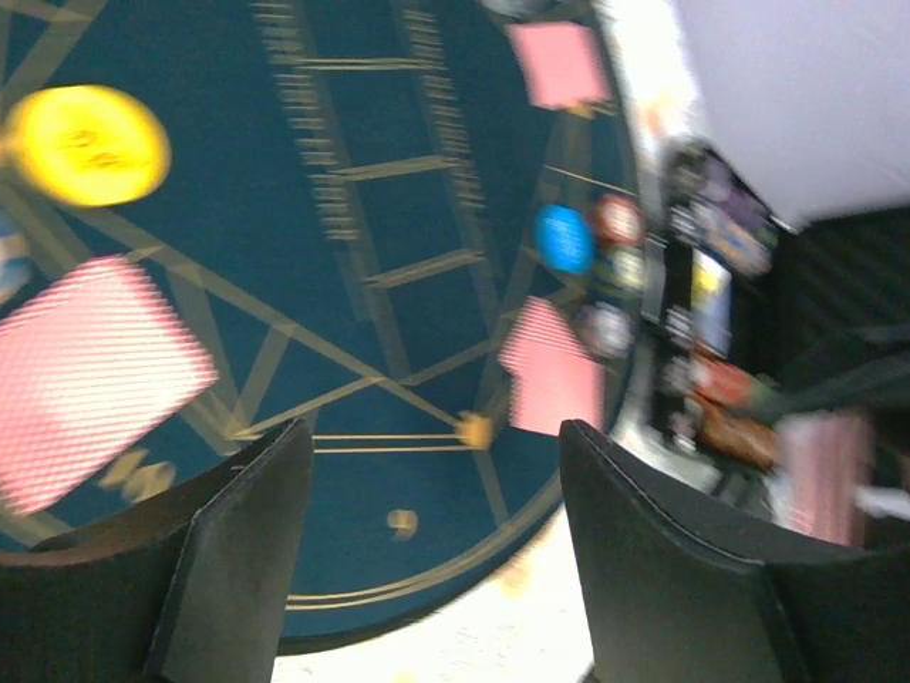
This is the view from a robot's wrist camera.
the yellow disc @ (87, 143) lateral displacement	Left by 6.0 in.
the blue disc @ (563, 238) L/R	Right.
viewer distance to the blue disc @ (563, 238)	18.4 in.
